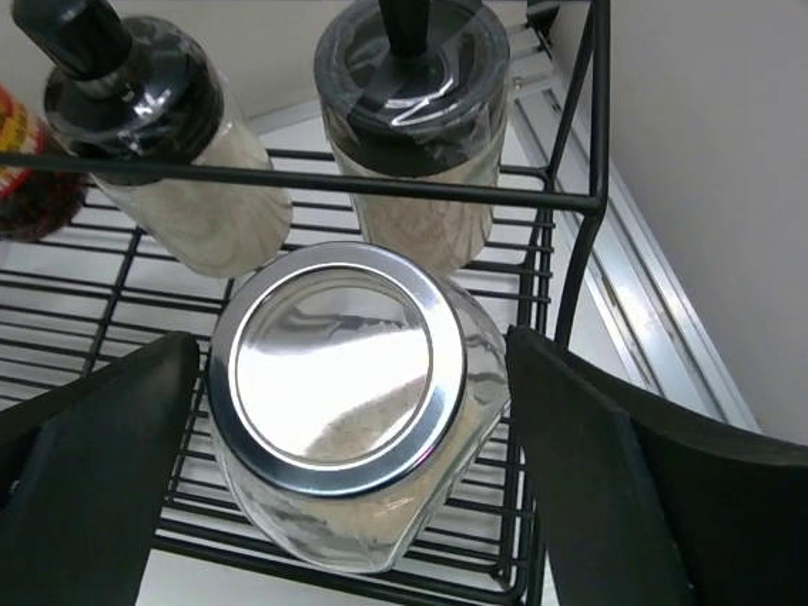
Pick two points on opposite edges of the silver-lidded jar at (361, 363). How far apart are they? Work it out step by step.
Physical size ~ 8.6 cm
Edges: (255, 524), (423, 271)
Size in pixels = sqrt((423 - 255)**2 + (524 - 271)**2) = 304 px
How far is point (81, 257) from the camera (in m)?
0.461
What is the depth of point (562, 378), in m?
0.106
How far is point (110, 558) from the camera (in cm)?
9.9
